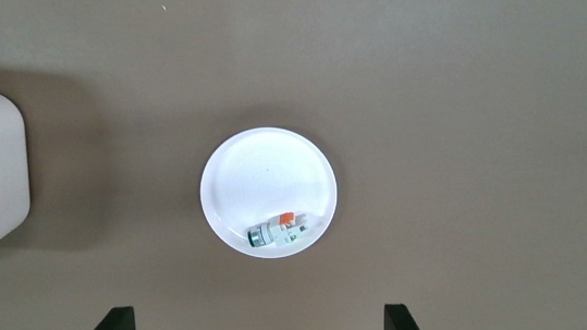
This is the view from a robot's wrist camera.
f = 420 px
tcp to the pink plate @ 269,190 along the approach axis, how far That'd be 0.414 m.
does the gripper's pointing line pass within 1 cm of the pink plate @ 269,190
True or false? false
